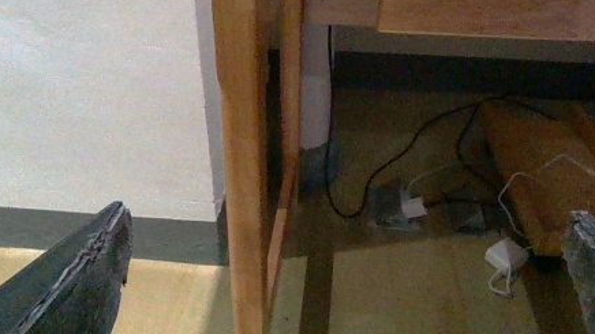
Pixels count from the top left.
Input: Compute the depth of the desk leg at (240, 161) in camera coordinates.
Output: 52.6 centimeters
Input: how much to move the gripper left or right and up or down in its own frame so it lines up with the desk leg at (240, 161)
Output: left: 6.4 centimeters; down: 23.4 centimeters
